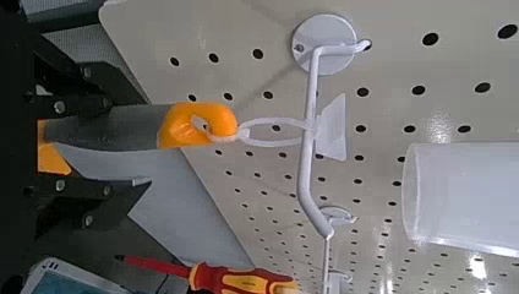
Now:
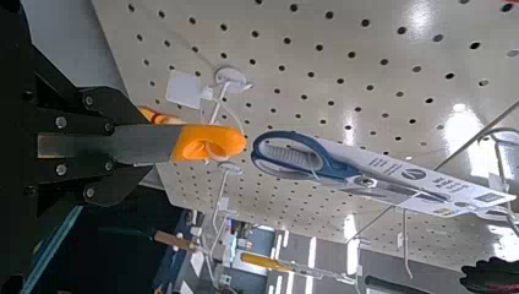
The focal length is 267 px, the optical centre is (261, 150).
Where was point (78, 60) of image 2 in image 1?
[183, 196]
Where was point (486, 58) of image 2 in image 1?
out of view
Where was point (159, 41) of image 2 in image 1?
[256, 191]
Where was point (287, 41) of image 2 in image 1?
[396, 183]
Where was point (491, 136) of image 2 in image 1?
out of view
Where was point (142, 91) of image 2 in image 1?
[242, 223]
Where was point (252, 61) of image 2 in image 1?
[356, 199]
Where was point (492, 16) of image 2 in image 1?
out of view
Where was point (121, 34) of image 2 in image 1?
[221, 189]
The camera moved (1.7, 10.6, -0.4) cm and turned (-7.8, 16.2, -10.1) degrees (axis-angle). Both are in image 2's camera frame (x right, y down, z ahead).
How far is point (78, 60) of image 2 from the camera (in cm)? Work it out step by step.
In image 1: (183, 196)
Lens distortion: small
With the camera's turn undone = (183, 196) rotated by (7.8, -16.2, 10.1) degrees = (88, 140)
Disparity in y = 140 − 60 = 80 px
Pixels from centre = 140 − 150 = -10 px
Depth = (focal length × move down − pixels from centre × move ahead) ÷ disparity = (267 × 10.6 − (-10) × (-0.4)) ÷ 80 = (2830.2 − 4) ÷ 80 = 2826.2 ÷ 80 = 35.3 cm
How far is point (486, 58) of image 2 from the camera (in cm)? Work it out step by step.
In image 1: out of view, so can't triangulate
Depth ≈ 21.0 cm
